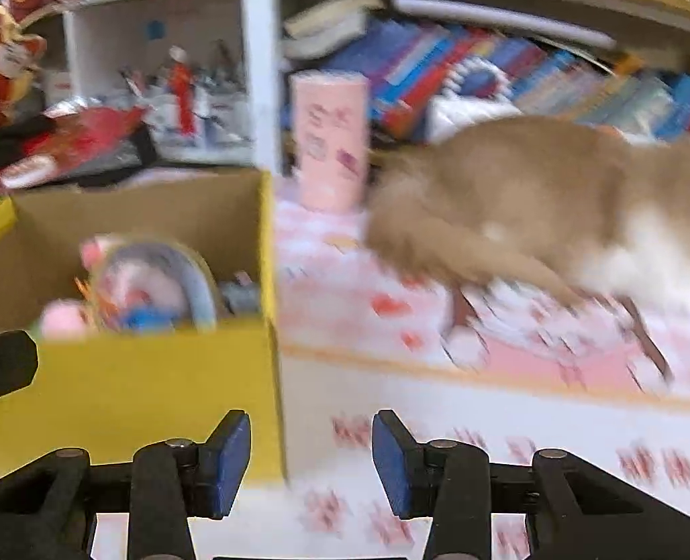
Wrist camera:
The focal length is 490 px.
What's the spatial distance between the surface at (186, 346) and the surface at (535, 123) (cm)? 46.0cm.
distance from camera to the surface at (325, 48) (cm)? 65.5cm.
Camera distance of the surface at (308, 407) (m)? 0.329m.
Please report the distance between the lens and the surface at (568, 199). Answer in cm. 46.1cm.
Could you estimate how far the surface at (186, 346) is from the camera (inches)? 8.3in.
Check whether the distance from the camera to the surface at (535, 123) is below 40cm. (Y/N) N.
